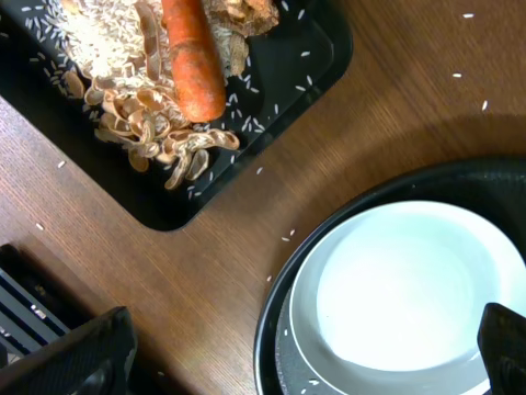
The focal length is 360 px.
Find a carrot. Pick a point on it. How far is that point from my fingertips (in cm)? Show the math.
Where the fingertips would meet: at (306, 324), depth ≈ 9.5 cm
Carrot: at (197, 77), depth ≈ 21.9 cm
Ahead = object depth - fingertip depth = 21.9 - 9.5 = 12.4 cm
Right of the fingertips ≈ -6.9 cm
Down from the fingertips ≈ -10.8 cm
Straight-line distance = sqrt(ahead^2 + right^2 + down^2) = sqrt(12.4^2 + (-6.9)^2 + (-10.8)^2) = 17.8 cm
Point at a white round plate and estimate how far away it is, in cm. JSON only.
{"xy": [402, 274], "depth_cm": 28.8}
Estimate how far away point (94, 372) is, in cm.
7.9
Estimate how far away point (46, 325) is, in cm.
29.7
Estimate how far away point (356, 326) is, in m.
0.30
